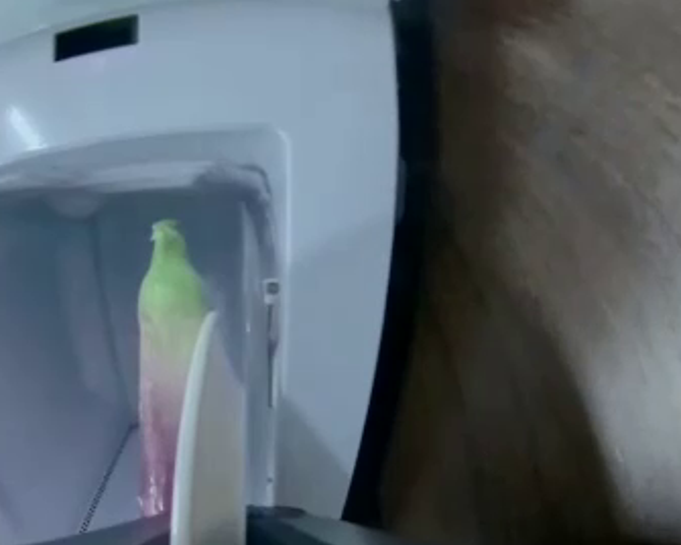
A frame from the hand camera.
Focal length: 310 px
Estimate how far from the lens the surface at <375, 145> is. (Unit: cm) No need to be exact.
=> around 9 centimeters
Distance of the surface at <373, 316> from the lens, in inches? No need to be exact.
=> around 4 inches
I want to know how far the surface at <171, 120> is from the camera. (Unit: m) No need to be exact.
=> around 0.07 meters
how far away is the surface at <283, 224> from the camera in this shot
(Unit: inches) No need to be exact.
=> around 3 inches
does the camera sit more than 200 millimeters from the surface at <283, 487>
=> no
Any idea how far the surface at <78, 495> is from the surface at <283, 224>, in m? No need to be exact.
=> around 0.29 meters
